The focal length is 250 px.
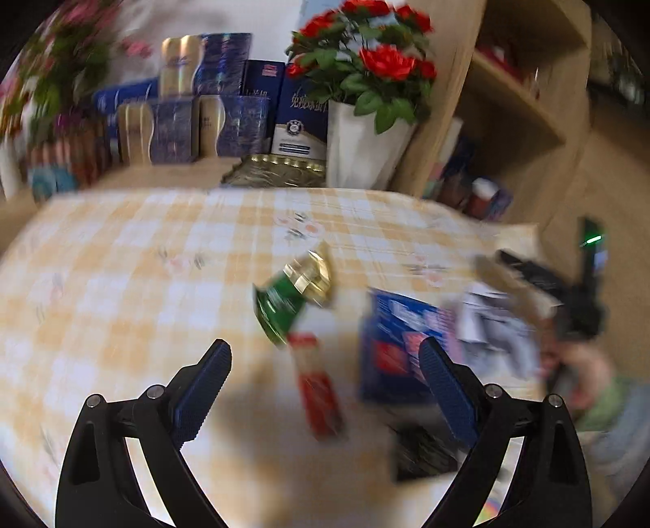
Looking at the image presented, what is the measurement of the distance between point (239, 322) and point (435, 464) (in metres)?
0.197

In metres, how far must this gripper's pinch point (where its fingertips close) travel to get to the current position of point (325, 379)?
0.066

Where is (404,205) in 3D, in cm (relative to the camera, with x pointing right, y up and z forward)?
(15.6, 12.4, 45.0)

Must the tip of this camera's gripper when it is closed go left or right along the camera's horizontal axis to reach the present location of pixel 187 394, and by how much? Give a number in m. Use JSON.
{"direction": "left", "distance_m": 0.045}

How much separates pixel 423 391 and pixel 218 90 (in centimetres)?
64.6

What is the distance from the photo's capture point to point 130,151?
438mm

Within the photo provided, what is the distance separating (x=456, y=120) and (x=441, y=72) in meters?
0.108

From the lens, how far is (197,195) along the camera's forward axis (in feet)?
1.125

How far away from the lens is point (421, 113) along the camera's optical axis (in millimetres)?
378

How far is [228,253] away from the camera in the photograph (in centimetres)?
26.6

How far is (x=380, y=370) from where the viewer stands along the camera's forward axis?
15.7 cm

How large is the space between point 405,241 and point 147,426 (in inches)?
14.83

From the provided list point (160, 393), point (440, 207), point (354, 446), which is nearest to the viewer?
point (160, 393)

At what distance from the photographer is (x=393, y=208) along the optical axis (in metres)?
0.434

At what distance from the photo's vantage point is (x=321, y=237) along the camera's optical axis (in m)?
0.324

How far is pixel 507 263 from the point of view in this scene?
0.831 ft

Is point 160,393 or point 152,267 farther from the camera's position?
point 152,267

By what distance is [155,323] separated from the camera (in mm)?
180

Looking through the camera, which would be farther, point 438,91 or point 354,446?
point 438,91

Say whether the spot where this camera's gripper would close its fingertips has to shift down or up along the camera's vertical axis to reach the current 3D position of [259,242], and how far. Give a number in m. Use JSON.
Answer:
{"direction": "up", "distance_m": 0.068}

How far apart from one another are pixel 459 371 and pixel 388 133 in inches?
16.02

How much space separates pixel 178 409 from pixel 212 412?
0.345 feet

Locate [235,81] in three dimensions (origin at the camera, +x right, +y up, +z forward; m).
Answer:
(-0.196, 0.424, 0.418)

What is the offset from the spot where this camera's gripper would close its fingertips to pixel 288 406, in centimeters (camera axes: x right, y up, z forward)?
(-2.5, -6.4, 3.1)

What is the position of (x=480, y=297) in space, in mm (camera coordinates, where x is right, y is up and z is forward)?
(144, -25, 196)

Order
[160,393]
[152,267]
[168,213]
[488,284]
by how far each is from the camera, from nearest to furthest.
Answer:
[160,393]
[152,267]
[168,213]
[488,284]
